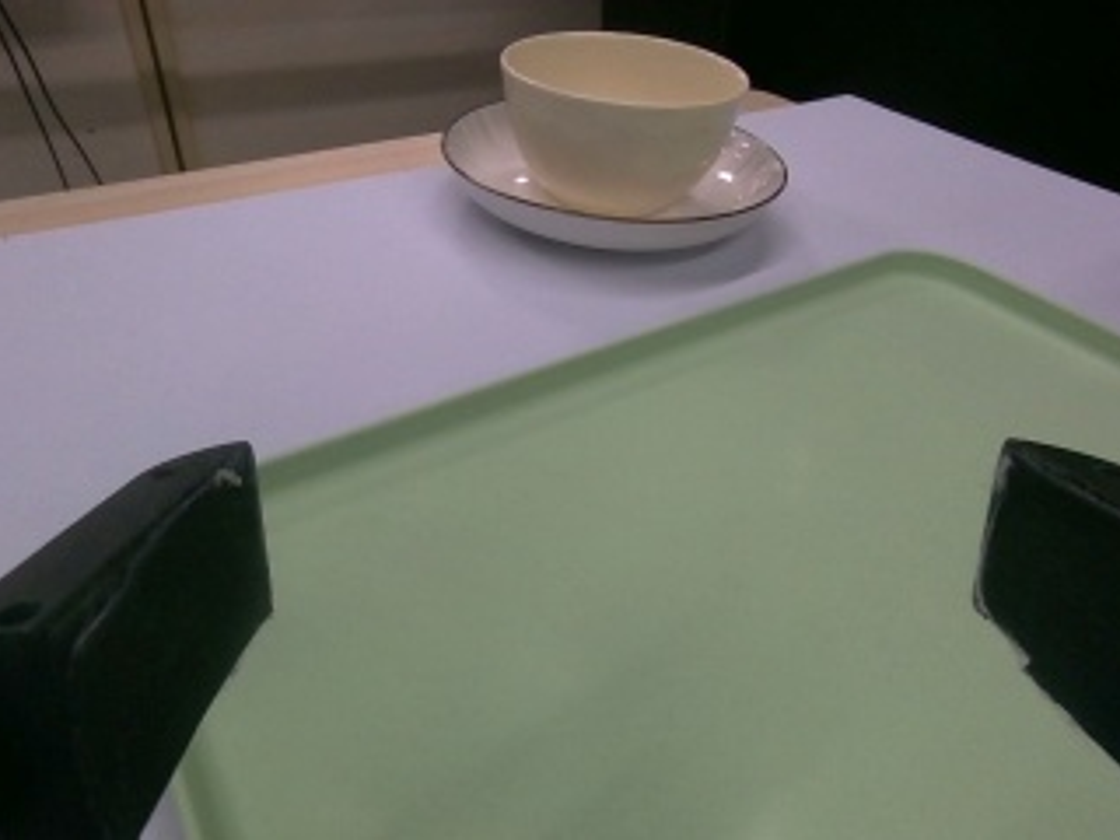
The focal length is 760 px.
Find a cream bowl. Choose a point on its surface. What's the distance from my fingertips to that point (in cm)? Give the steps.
Where the fingertips would meet: at (607, 470), depth ≈ 11.4 cm
Cream bowl: at (607, 75), depth ≈ 42.4 cm
Forward = object depth - fingertip depth = 42.4 - 11.4 = 31.0 cm
Right of the fingertips ≈ 2.6 cm
Down from the fingertips ≈ -20.1 cm
Distance = sqrt(forward^2 + right^2 + down^2) = sqrt(31.0^2 + 2.6^2 + (-20.1)^2) = 37.0 cm
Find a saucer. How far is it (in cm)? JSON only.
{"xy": [740, 183], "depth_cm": 41.5}
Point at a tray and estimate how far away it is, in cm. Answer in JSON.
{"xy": [628, 631], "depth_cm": 20.4}
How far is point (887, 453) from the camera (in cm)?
26.8
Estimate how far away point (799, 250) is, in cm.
39.2
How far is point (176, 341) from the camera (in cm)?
29.6
